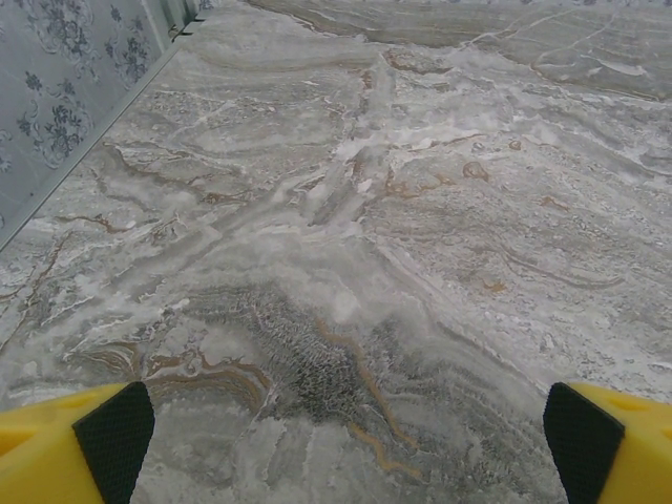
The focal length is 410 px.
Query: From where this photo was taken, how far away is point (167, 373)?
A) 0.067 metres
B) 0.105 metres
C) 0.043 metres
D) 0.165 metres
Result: D
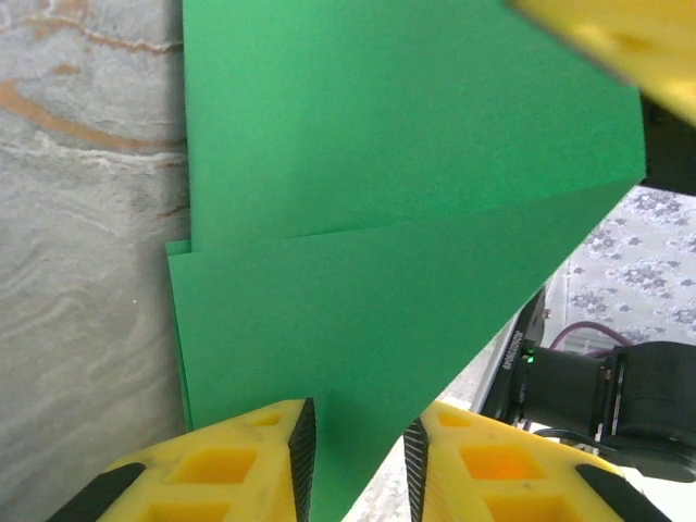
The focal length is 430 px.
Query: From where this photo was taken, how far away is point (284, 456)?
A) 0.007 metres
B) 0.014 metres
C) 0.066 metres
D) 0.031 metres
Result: C
